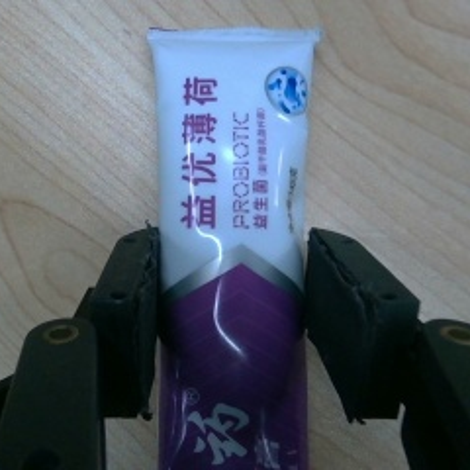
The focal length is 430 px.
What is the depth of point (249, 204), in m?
0.10
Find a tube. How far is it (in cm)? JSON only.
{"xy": [234, 73], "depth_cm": 10.6}
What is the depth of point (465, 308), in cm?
11.3
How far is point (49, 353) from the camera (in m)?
0.06
